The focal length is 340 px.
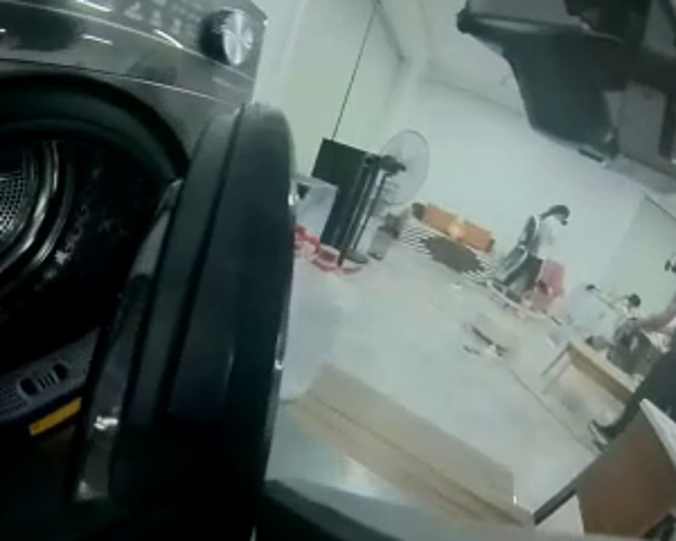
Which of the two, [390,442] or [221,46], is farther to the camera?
[390,442]

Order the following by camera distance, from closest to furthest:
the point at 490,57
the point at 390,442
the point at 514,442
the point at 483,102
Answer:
the point at 390,442 → the point at 514,442 → the point at 490,57 → the point at 483,102

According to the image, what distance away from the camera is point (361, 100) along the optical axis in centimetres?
435.4

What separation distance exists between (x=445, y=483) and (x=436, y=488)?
6.0 cm

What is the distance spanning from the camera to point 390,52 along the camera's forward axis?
4668mm

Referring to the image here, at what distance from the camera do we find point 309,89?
2.877 meters

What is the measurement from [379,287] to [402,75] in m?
4.006

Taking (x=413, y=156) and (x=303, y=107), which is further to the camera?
(x=413, y=156)

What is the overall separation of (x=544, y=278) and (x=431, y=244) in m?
1.948

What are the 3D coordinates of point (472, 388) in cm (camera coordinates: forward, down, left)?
(242.2, 82.1, -100.0)

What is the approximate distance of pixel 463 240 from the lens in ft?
21.041

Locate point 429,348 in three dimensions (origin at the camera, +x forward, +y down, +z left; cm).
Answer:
(274.3, 60.2, -74.1)

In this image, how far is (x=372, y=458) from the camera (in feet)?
3.800

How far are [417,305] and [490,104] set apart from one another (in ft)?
14.297

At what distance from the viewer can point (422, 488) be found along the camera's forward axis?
110.8 centimetres

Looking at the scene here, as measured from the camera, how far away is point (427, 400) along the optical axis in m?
2.059

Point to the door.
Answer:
(217, 289)

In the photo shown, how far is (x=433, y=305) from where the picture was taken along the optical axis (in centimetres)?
376.3
